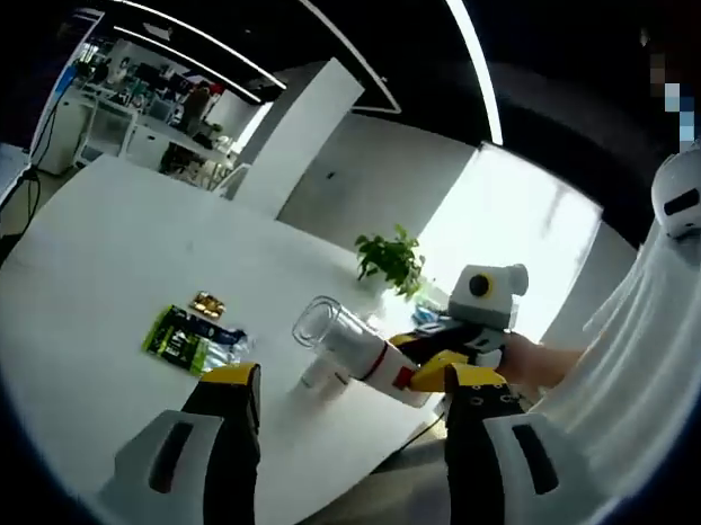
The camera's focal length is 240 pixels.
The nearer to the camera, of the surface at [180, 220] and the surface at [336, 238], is the surface at [180, 220].
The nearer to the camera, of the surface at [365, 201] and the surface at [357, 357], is the surface at [357, 357].
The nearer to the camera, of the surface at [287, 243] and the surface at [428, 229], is the surface at [287, 243].
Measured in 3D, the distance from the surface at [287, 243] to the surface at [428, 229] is 2.01 meters.
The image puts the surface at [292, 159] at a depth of 2.79 meters.
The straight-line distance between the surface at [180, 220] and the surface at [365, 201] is 2.77 meters.
